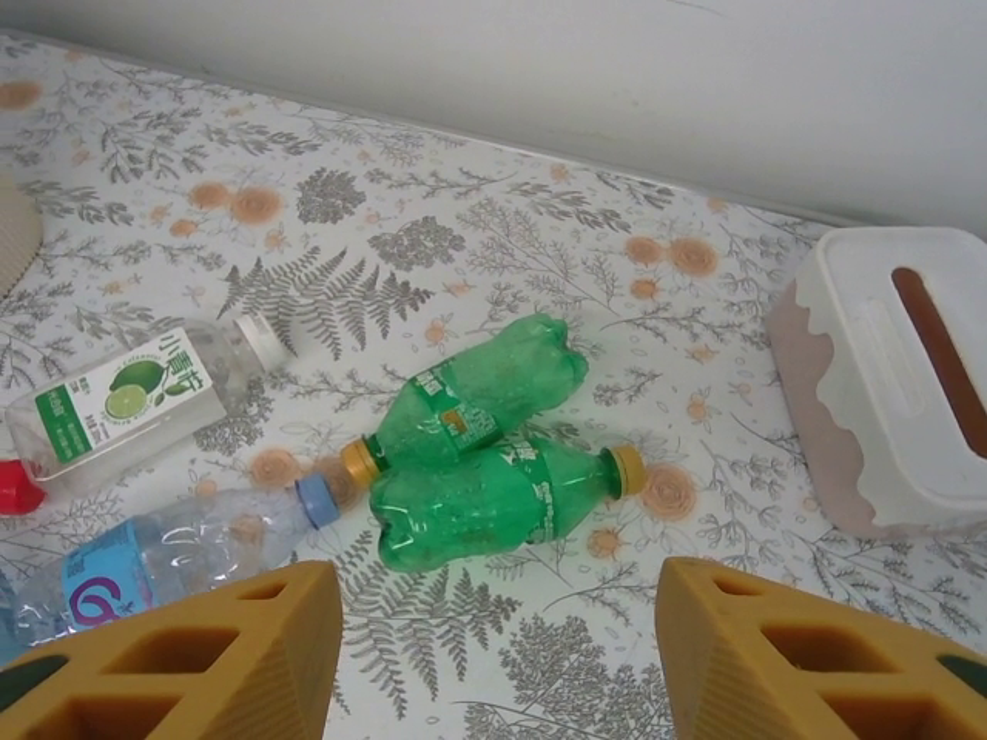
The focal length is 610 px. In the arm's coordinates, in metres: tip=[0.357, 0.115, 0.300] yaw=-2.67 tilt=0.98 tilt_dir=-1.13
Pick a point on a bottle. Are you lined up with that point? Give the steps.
Bottle: at (512, 494)
Spot straight below the gripper: (475, 683)
Gap right in the image ≈ 0.018 m
Gap up in the image ≈ 0.090 m
Image right, in the arm's axes = (cos(yaw), sin(yaw)) = (cos(-2.67), sin(-2.67)) = (-0.891, -0.454)
Image up, in the arm's axes = (-sin(yaw), cos(yaw)) = (0.454, -0.891)
Move = gap right · image right + gap up · image up = 0.018 · (-0.891, -0.454) + 0.090 · (0.454, -0.891) = (0.025, -0.088) m
Target = tip + move = (0.357, 0.115) + (0.025, -0.088) = (0.382, 0.027) m
Distance to move = √(0.025² + (-0.088)²) = 0.091 m
Lined up (within 0.02 m)? 0.091 ≥ 0.02, so no
